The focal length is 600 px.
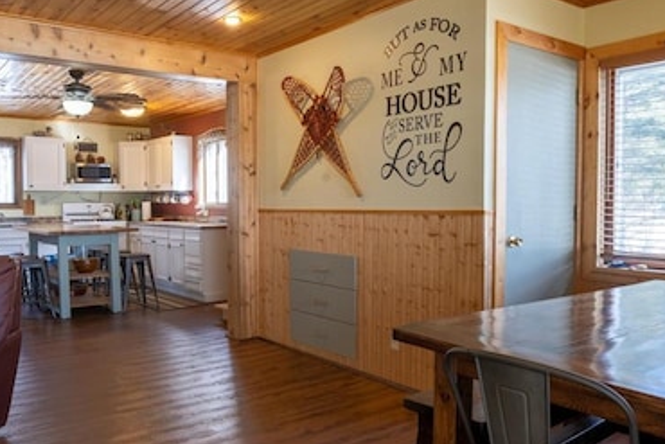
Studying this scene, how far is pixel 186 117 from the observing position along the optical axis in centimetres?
879

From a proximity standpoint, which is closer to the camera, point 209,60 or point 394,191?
point 394,191

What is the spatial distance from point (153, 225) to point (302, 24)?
14.4 ft

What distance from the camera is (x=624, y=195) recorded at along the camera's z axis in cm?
394

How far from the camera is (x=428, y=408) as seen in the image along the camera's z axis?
211cm

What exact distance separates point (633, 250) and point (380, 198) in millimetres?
1616

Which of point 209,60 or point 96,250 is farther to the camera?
point 96,250

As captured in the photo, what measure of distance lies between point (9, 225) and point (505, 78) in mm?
7218

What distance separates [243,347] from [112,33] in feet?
8.59

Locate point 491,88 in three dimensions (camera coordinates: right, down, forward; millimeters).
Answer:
(878, -736, 3411)

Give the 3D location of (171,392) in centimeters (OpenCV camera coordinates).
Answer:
(-100, 106, 370)

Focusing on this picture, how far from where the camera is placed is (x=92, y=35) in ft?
14.3

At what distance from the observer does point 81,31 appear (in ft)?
14.1

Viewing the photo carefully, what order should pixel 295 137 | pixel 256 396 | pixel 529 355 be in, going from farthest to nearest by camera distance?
pixel 295 137 → pixel 256 396 → pixel 529 355

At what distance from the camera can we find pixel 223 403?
11.5ft

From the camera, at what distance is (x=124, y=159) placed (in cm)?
903

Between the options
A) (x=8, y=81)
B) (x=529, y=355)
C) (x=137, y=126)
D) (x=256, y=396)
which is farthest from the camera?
(x=137, y=126)

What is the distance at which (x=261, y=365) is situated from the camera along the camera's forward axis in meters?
4.35

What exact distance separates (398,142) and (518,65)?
0.83 m

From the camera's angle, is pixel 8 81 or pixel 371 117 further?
pixel 8 81

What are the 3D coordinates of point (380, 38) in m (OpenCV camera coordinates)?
(0.31, -1.20, 3.99)

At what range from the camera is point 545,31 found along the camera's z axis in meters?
3.76

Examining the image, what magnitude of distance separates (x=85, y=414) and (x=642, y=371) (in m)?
2.90
